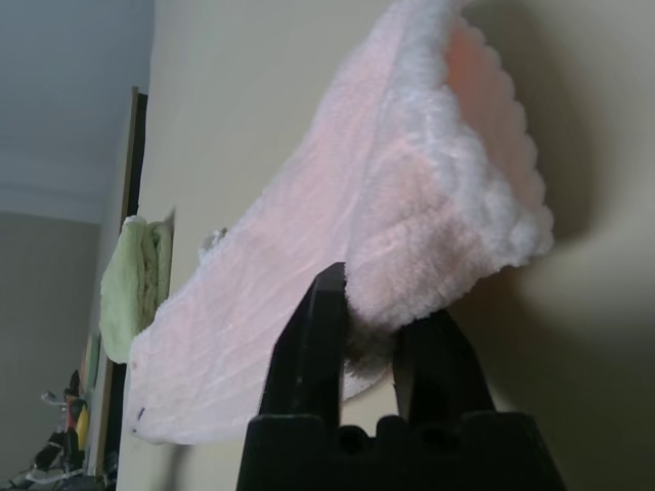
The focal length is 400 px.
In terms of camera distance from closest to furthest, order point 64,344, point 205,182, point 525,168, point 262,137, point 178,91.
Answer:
point 525,168 → point 262,137 → point 205,182 → point 178,91 → point 64,344

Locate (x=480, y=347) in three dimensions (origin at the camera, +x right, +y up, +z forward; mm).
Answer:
(49, -31, 124)

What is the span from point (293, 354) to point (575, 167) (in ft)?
0.293

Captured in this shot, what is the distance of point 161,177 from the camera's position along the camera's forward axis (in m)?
0.677

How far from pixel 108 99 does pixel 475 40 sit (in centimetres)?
178.6

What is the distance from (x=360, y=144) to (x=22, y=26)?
1.618 m

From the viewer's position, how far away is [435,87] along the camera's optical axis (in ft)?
0.314

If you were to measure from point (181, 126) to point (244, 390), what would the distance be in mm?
479

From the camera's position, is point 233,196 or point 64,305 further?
point 64,305

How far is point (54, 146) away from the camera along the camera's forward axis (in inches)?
71.61

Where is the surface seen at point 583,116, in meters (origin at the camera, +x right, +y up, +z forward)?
(0.070, 0.035, 0.107)

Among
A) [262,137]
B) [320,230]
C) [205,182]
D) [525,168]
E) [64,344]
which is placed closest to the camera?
[525,168]

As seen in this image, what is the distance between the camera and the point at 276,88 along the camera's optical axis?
0.289 m

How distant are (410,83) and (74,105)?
6.162ft

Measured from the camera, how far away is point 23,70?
4.693ft

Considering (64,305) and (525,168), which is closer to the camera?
(525,168)

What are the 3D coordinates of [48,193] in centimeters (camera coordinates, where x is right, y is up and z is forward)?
(-147.3, 28.1, 214.9)

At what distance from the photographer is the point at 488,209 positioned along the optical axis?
0.087 metres

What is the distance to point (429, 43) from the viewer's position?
101 millimetres

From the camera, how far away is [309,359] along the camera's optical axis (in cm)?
8.6

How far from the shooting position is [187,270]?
1.417ft

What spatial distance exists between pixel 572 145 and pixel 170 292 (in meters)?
0.459

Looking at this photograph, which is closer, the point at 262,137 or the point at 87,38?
the point at 262,137
